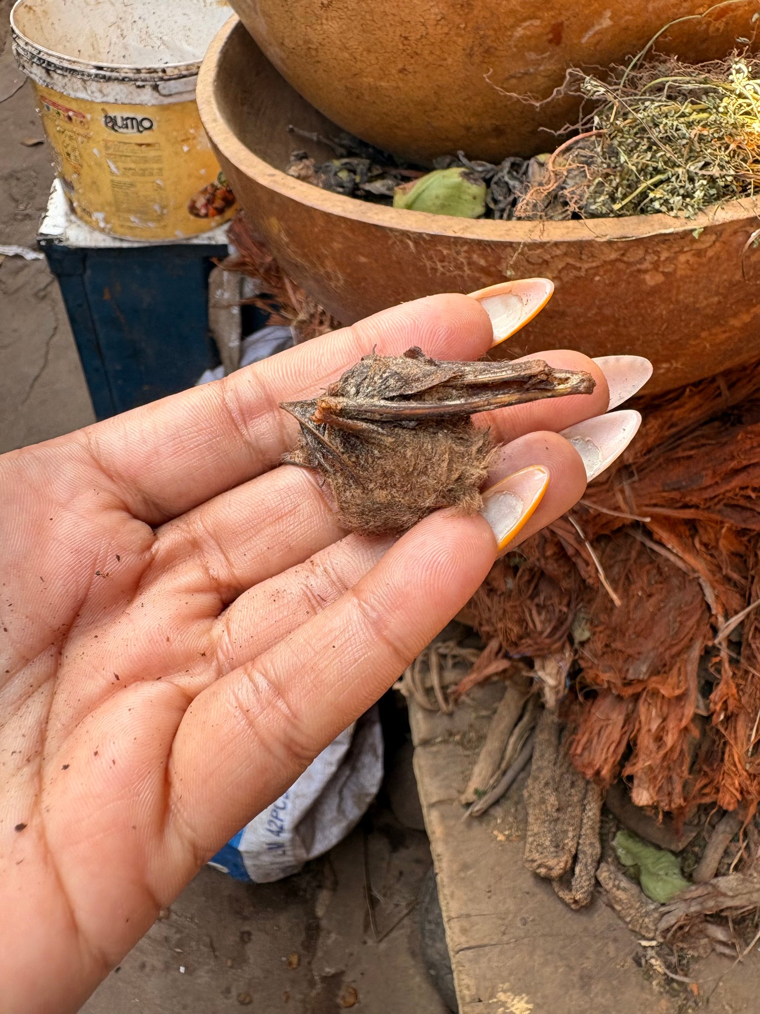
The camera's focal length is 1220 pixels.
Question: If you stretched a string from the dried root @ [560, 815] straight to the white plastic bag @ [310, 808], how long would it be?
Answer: 5.5 inches

